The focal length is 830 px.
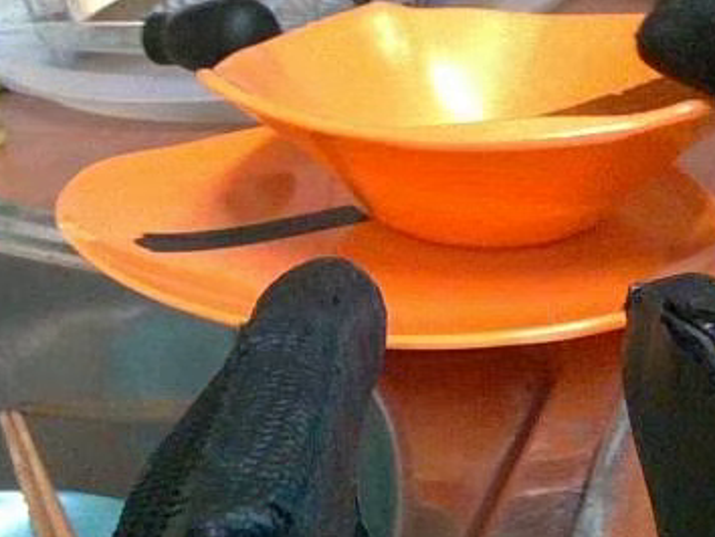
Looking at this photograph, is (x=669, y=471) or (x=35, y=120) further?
(x=35, y=120)

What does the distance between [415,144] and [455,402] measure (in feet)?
0.23

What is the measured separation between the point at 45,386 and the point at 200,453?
0.30 metres

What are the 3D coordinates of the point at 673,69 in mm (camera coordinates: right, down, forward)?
(85, -54, 212)

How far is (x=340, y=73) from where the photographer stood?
1.113 ft

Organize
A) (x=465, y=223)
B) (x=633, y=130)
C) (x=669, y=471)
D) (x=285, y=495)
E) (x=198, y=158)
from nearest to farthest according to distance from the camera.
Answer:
1. (x=285, y=495)
2. (x=669, y=471)
3. (x=633, y=130)
4. (x=465, y=223)
5. (x=198, y=158)

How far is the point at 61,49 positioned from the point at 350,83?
0.861 ft

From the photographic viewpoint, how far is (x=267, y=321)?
85 millimetres

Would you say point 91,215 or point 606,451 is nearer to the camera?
point 606,451

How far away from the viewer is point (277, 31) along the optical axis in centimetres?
43.9

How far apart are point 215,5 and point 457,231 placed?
245mm

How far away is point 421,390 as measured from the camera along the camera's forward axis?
0.22 meters

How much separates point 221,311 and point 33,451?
0.18 metres

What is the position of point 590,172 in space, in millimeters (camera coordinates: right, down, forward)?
(65, -27, 223)

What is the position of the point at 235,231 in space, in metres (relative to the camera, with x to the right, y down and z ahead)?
(-0.043, -0.013, 0.297)

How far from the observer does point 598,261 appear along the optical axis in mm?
260

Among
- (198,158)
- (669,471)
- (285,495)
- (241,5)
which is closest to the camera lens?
(285,495)

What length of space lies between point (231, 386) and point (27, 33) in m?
0.54

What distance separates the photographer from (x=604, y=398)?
8.30 inches

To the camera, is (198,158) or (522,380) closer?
(522,380)

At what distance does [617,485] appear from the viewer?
19.0 centimetres

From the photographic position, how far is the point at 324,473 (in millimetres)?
68

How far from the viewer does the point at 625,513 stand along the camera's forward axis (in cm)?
18.4
